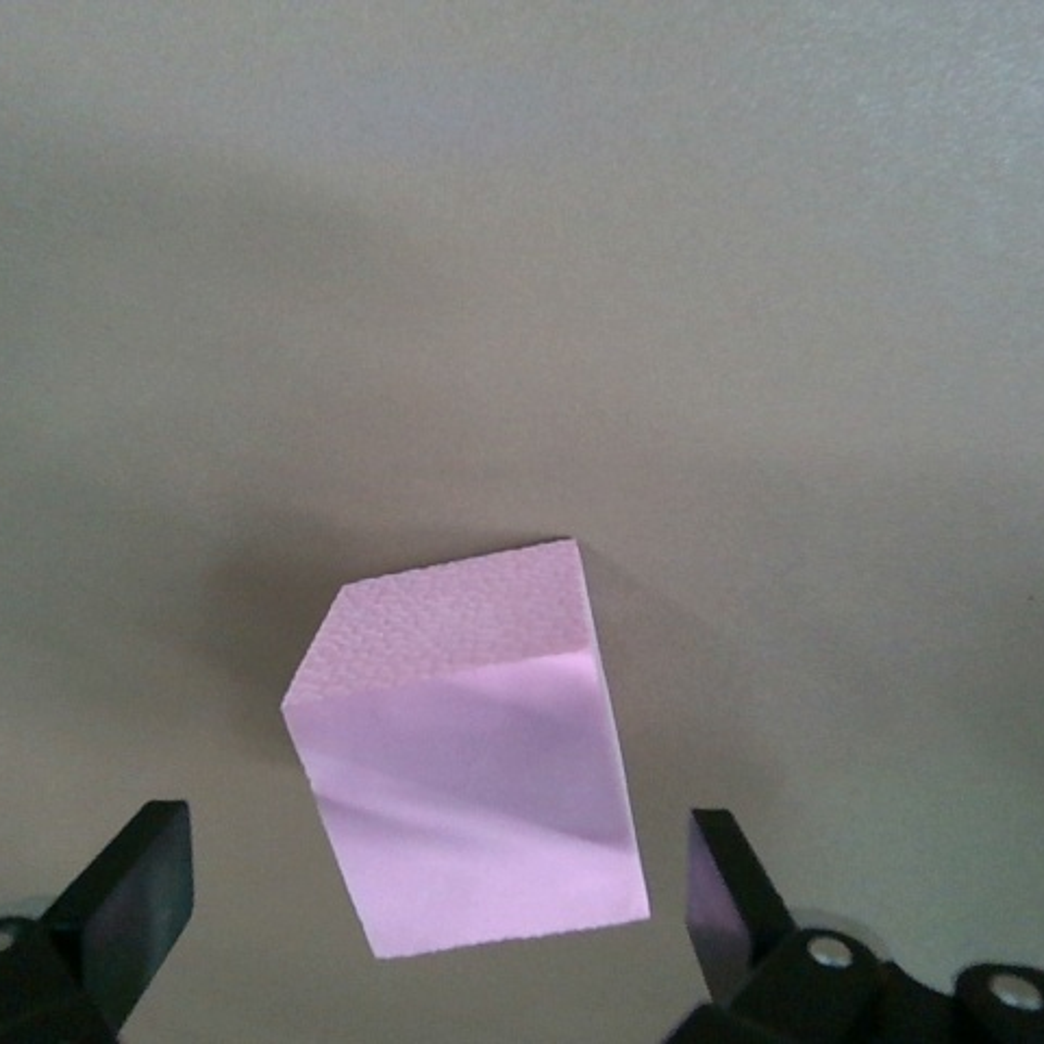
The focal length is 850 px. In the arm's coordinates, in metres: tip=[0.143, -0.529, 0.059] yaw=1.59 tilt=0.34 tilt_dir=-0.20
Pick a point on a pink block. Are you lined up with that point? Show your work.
Pink block: pixel (468, 784)
Going straight down, the gripper lands at: (441, 850)
Offset right in the image ≈ 0.006 m
Offset up in the image ≈ 0.019 m
Image right, in the arm's axes = (cos(yaw), sin(yaw)) = (cos(1.59), sin(1.59)) = (-0.019, 1.000)
Image up, in the arm's axes = (-sin(yaw), cos(yaw)) = (-1.000, -0.019)
Move = offset right · image right + offset up · image up = 0.006 · (-0.019, 1.000) + 0.019 · (-1.000, -0.019) = (-0.019, 0.006) m
Goal = tip + move = (0.143, -0.529) + (-0.019, 0.006) = (0.124, -0.523) m
Length of the move = √((-0.019)² + 0.006²) = 0.01992 m
Lined up (within 0.02 m)? 0.01992 < 0.02, so yes
